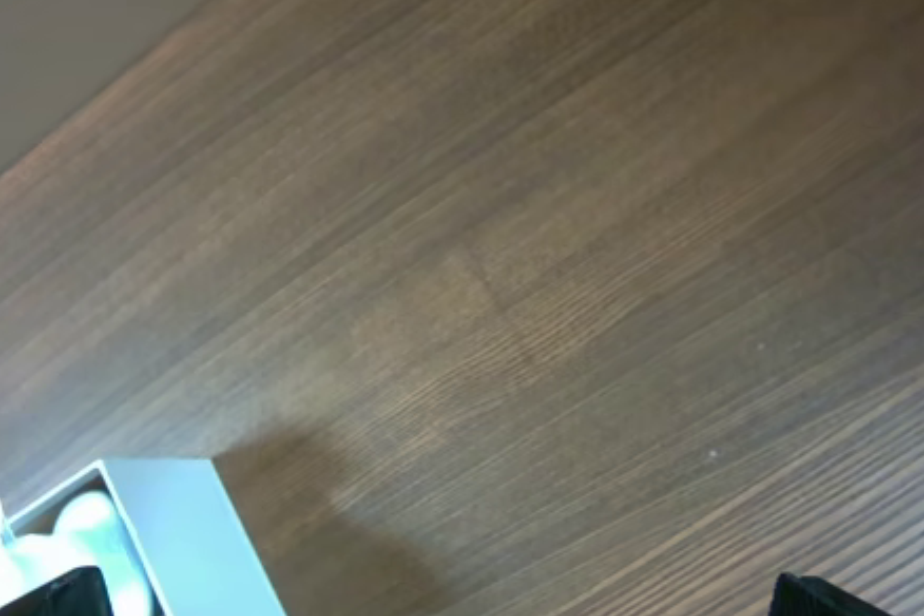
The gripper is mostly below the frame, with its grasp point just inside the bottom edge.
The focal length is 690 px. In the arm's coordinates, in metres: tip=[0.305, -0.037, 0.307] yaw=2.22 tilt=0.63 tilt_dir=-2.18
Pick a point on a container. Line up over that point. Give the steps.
Container: at (243, 595)
Going straight down, the gripper lands at: (577, 500)
Gap right in the picture ~ -0.197 m
Gap up in the picture ~ -0.060 m
Picture right, in the arm's axes = (cos(yaw), sin(yaw)) = (cos(2.22), sin(2.22)) = (-0.605, 0.797)
Picture up, in the arm's axes = (-sin(yaw), cos(yaw)) = (-0.797, -0.605)
Move = gap right * picture right + gap up * picture up = -0.197 * (-0.605, 0.797) + (-0.060) * (-0.797, -0.605) = (0.167, -0.121) m
New position = tip + move = (0.305, -0.037) + (0.167, -0.121) = (0.472, -0.158) m
Distance to move = sqrt(0.167**2 + (-0.121)**2) = 0.206 m
Lined up before moving (within 0.02 m)? 0.206 >= 0.02, so no
